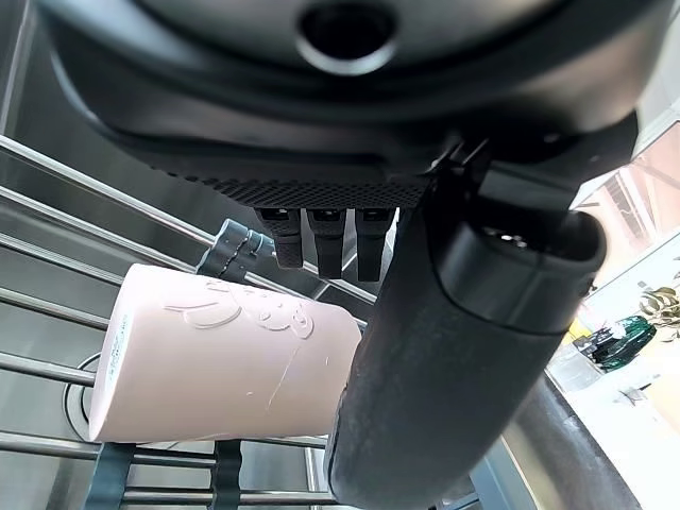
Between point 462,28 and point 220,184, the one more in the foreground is point 462,28.
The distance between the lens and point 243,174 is 6.4 cm.
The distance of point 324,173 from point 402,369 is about 4.4 cm.
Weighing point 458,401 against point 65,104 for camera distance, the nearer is point 458,401.
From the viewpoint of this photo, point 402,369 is 6.9 cm away.
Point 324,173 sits 6.4 cm from the camera.
